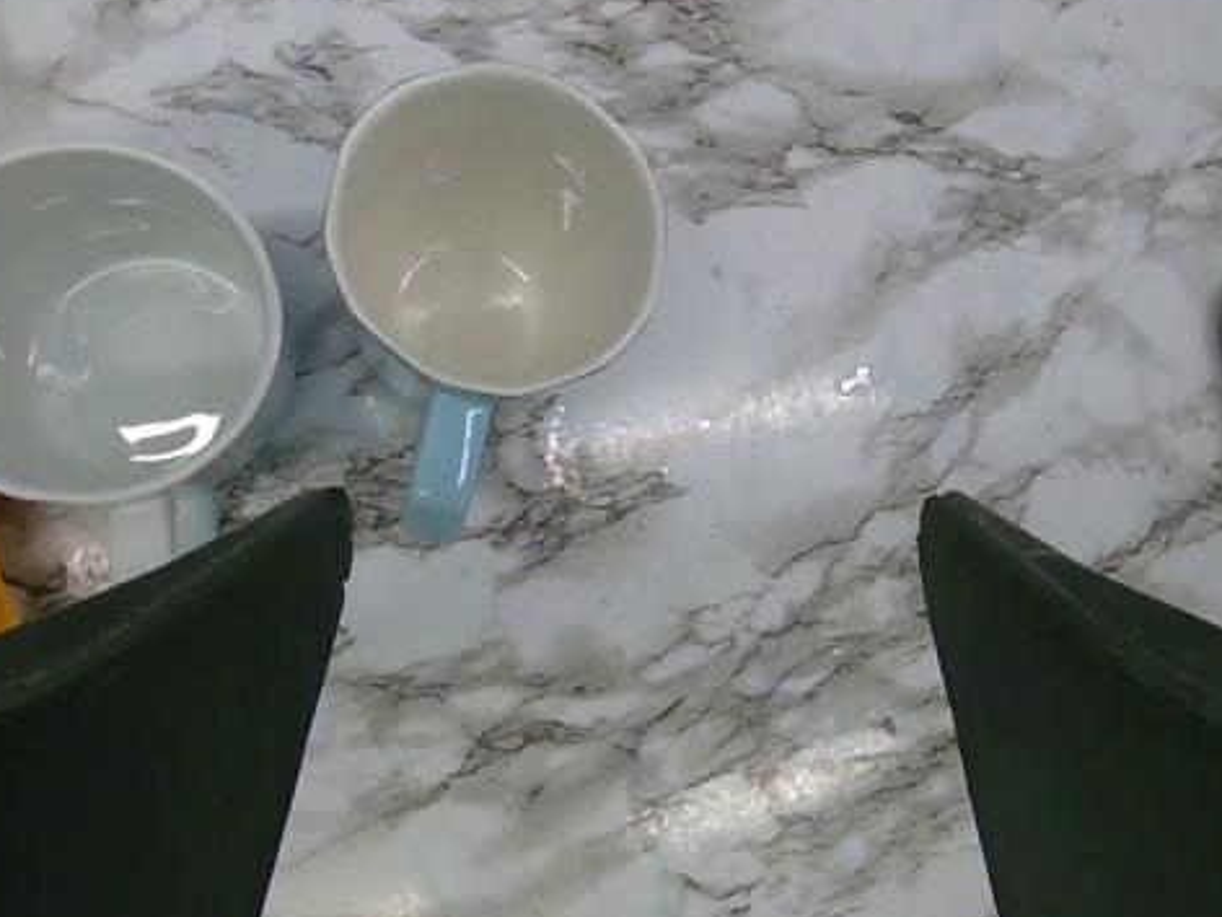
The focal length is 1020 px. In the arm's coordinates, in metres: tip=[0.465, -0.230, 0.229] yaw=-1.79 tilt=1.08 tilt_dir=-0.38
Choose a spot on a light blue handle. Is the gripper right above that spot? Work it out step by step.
Light blue handle: pixel (449, 464)
Spot straight below the gripper: (478, 547)
Offset right in the picture: about -0.018 m
Offset up in the picture: about 0.017 m
Picture right, in the arm's axes = (cos(yaw), sin(yaw)) = (cos(-1.79), sin(-1.79)) = (-0.217, -0.976)
Picture up, in the arm's axes = (-sin(yaw), cos(yaw)) = (0.976, -0.217)
Move = offset right * picture right + offset up * picture up = -0.018 * (-0.217, -0.976) + 0.017 * (0.976, -0.217) = (0.020, 0.014) m
Target = tip + move = (0.465, -0.230) + (0.020, 0.014) = (0.485, -0.216) m
Length of the move = sqrt(0.020^2 + 0.014^2) = 0.024 m
Lined up (within 0.02 m)? 0.024 >= 0.02, so no
